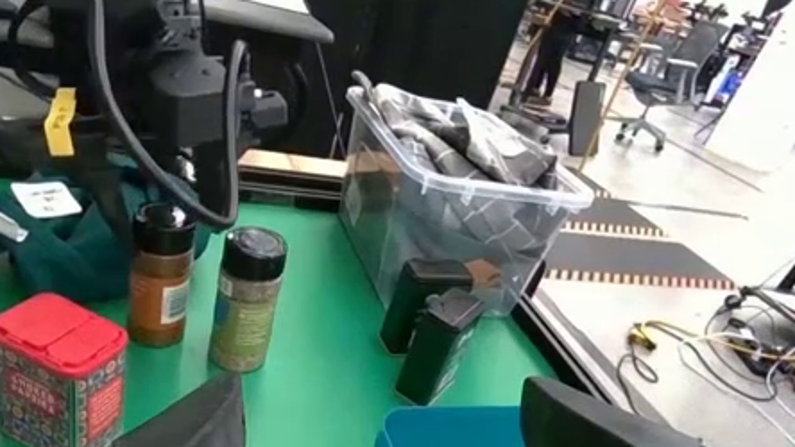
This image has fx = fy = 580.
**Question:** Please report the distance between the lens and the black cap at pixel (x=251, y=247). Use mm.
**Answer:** 398

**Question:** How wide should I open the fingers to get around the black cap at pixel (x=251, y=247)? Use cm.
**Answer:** 4.2

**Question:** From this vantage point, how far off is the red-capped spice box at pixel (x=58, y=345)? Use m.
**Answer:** 0.313

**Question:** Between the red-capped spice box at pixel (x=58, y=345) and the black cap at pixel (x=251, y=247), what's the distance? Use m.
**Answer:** 0.139

